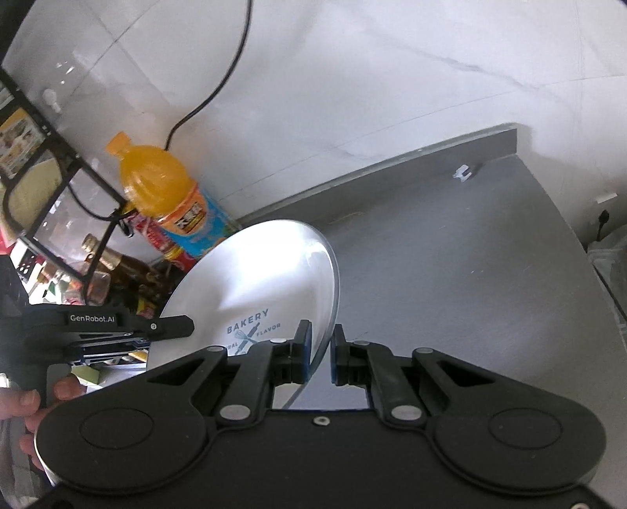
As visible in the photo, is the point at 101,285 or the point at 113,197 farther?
the point at 113,197

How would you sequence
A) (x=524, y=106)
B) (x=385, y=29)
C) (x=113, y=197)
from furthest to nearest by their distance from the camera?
1. (x=113, y=197)
2. (x=524, y=106)
3. (x=385, y=29)

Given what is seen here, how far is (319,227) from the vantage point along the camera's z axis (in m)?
0.449

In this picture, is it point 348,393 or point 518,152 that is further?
point 518,152

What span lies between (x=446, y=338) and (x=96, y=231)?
613mm

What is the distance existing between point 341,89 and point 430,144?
0.154m

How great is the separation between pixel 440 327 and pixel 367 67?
310 millimetres

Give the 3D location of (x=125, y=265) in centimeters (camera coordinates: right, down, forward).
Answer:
(-34.1, 1.0, 40.8)

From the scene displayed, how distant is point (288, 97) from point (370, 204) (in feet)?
0.653

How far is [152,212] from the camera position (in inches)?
12.65

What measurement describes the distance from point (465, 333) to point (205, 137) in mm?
403

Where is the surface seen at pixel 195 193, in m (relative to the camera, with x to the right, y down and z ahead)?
(-0.169, -0.086, 0.343)

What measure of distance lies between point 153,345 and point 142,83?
0.316 m

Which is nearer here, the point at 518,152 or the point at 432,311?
the point at 432,311

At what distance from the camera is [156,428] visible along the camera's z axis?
0.044 meters

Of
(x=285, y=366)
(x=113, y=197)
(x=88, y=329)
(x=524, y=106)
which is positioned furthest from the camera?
(x=113, y=197)

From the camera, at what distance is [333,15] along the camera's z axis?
0.759 ft

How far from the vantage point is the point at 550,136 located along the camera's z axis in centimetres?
34.3

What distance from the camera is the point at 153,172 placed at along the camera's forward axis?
0.292 metres

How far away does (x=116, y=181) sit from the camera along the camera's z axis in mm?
372

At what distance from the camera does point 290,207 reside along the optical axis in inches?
17.26

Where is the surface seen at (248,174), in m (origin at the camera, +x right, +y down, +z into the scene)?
(-0.113, -0.126, 0.403)

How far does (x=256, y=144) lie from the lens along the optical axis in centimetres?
36.4
